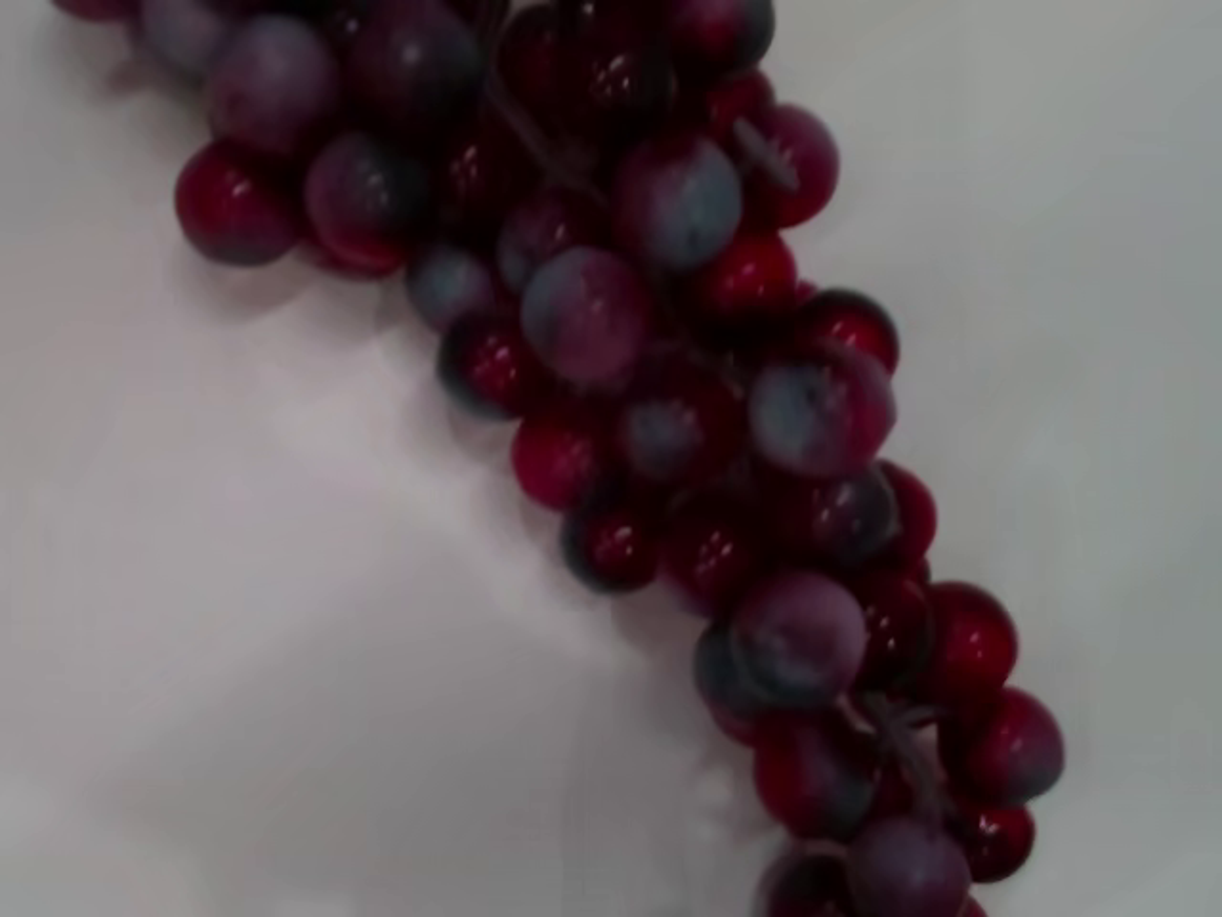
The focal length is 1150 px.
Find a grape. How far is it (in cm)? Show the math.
Location: (905, 868)
Endpoints: (848, 867), (967, 867)
Size in pixels = 967 - 848 = 119 px
Real size ≈ 1.7 cm
Depth = focal length * real size / size in pixels = 1150 * 1.7 / 119 = 16.4 cm
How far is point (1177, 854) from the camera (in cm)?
21.1
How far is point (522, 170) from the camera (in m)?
0.174
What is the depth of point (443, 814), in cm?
18.4
